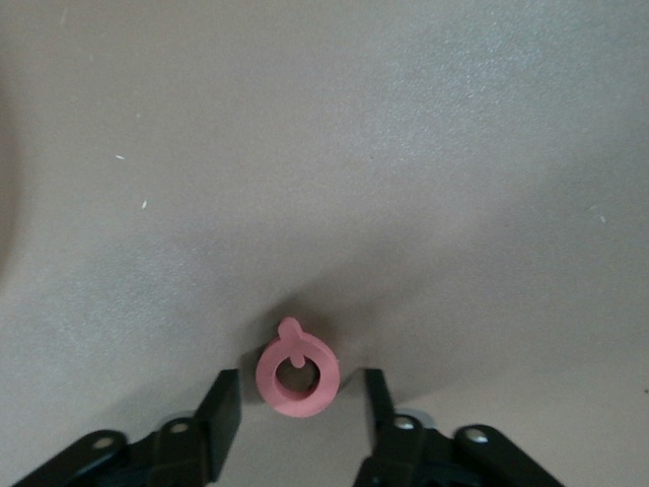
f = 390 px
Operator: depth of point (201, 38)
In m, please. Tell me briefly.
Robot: The distance from the camera to point (201, 38) is 0.147 meters.
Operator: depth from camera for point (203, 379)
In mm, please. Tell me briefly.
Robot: In this image, the depth of point (203, 379) is roughly 164 millimeters.
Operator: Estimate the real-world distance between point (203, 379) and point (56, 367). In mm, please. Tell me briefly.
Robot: The vector from point (203, 379) to point (56, 367) has a length of 64 millimeters.
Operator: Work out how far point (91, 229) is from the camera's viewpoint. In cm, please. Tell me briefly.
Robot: In this image, the depth of point (91, 229) is roughly 15.8 centimeters.
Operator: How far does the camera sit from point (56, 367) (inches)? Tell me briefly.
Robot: Point (56, 367) appears at a camera distance of 6.6 inches.
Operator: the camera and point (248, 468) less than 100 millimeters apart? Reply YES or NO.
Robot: NO.
